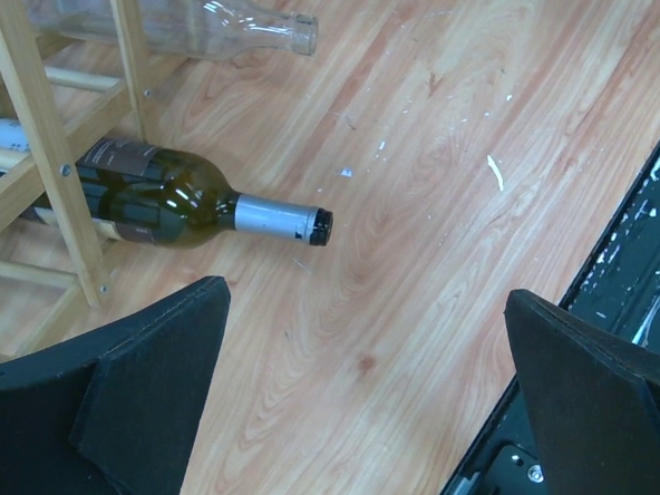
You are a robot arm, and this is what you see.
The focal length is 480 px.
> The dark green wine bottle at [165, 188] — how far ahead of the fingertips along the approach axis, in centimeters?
15.3
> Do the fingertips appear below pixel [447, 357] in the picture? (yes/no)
no
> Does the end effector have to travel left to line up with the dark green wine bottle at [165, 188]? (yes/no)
yes
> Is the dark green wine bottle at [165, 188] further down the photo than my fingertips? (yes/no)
no
